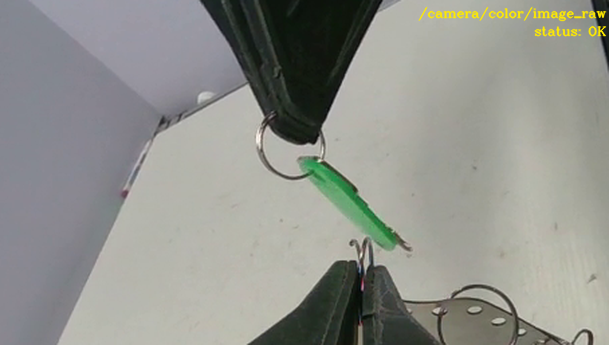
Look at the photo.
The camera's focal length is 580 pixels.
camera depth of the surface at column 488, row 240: 41.1 cm
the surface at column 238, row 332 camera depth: 53.6 cm
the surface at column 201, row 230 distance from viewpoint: 70.5 cm
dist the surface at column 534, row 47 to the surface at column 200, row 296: 41.1 cm
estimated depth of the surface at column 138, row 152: 103.1 cm
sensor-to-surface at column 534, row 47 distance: 51.2 cm
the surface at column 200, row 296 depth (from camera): 61.6 cm
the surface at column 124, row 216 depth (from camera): 88.4 cm
